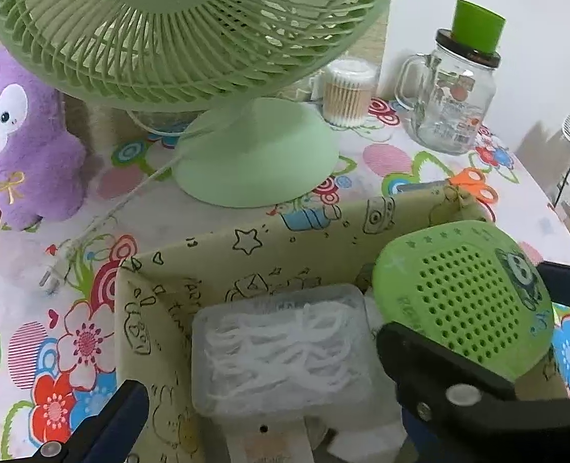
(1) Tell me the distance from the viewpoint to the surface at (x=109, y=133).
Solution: 34.4 cm
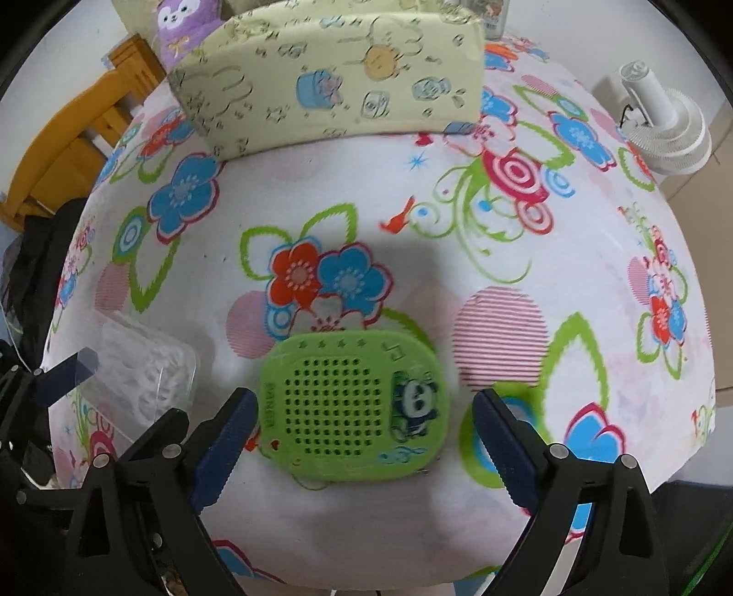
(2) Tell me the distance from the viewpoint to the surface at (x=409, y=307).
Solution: 14.4 cm
